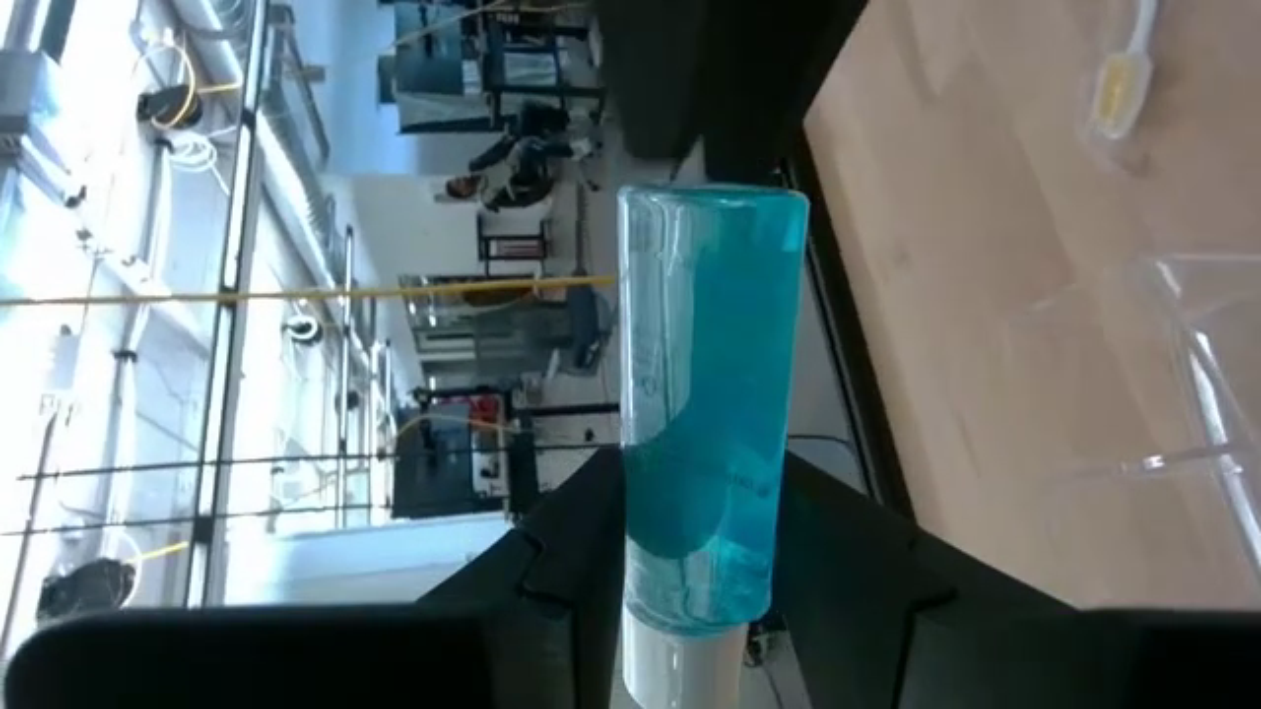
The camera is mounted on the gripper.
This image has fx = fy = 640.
[request] State which way the toothbrush at pixel (1124, 81) must move sideways for it to be horizontally centred in the photo.
[reply] left
[request] To drag the blue tube at pixel (712, 239) across to the toothbrush at pixel (1124, 81), does it go up or down in the image?
[reply] up
[request] Does the toothbrush at pixel (1124, 81) have to move farther from or closer to the camera to get to the blue tube at pixel (712, 239)?
[reply] closer
[request] width of the blue tube at pixel (712, 239) less than 0.04 m? Return a boolean.
[reply] true
[request] The toothbrush at pixel (1124, 81) doesn't move. Which way, right or left, does the blue tube at pixel (712, 239) need to travel in the image to reach it?
[reply] right
